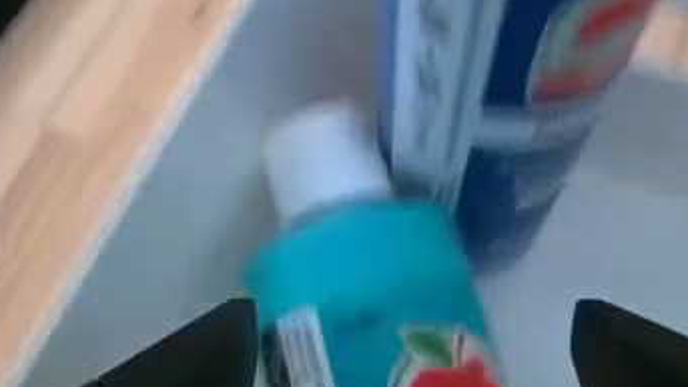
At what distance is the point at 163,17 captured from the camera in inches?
9.28

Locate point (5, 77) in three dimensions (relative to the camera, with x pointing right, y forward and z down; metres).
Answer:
(-0.119, 0.233, -0.041)

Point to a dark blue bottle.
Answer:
(536, 35)

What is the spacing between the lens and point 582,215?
189mm

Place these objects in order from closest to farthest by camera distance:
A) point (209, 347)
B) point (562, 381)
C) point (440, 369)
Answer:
point (209, 347) → point (440, 369) → point (562, 381)

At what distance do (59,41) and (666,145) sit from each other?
20.6 cm

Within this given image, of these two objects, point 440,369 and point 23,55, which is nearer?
point 440,369

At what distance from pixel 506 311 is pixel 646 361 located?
9.7 cm

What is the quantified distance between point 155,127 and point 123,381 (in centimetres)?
15.2

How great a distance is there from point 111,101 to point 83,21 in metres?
0.039

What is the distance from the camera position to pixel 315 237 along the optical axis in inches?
4.96

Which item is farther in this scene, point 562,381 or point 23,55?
point 23,55

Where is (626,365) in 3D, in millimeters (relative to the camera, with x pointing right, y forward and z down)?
(39, 87, 24)

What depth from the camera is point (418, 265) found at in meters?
0.123

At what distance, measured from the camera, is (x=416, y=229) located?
128 mm

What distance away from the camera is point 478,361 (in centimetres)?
11.9

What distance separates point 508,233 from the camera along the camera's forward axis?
0.156 m

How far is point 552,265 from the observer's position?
18.2 cm
